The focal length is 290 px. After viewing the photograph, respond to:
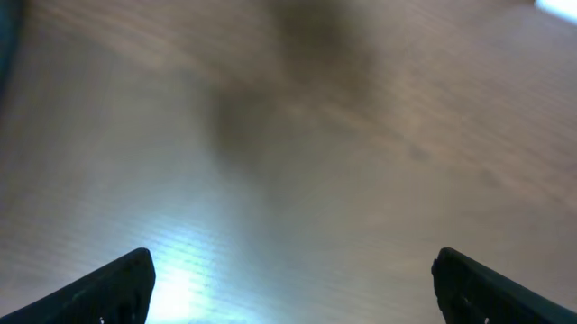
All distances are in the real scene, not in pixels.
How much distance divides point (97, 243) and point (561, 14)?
1.627 ft

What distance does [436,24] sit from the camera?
0.923ft

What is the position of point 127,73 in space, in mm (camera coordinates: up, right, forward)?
(71, -129, 230)

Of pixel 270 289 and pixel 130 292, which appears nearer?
pixel 130 292

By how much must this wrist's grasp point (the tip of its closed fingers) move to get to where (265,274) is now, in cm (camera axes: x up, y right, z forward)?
(-6.2, -2.1, 15.3)

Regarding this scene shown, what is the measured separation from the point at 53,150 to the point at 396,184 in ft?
0.932

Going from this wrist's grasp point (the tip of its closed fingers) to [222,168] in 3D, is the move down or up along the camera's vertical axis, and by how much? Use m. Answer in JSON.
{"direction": "up", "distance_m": 0.029}

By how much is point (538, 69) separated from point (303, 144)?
266mm

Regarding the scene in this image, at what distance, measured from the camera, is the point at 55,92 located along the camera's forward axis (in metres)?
0.220

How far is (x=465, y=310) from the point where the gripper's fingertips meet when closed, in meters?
0.051

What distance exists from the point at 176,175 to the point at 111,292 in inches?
6.57

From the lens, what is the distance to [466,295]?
7.5cm

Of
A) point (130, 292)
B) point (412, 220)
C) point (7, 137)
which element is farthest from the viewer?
point (412, 220)

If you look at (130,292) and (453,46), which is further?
(453,46)

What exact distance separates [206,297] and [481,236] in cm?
26.7

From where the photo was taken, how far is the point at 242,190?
24.6cm

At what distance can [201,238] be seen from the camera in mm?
239

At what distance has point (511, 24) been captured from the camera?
297mm

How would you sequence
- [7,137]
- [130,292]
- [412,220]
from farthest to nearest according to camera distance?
[412,220]
[7,137]
[130,292]

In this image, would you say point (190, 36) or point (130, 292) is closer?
point (130, 292)

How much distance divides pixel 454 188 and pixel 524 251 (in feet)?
0.345

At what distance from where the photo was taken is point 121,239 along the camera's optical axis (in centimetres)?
22.8

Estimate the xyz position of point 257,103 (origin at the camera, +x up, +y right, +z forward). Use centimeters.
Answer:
(5.1, -2.8, 24.9)

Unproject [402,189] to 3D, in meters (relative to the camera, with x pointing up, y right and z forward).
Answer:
(-0.025, 0.104, 0.273)

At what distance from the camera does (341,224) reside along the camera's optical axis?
26.1 centimetres

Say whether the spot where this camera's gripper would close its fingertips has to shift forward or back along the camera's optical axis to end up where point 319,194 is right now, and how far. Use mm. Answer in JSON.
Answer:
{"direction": "forward", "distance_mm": 163}

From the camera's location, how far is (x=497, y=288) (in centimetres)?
6.7
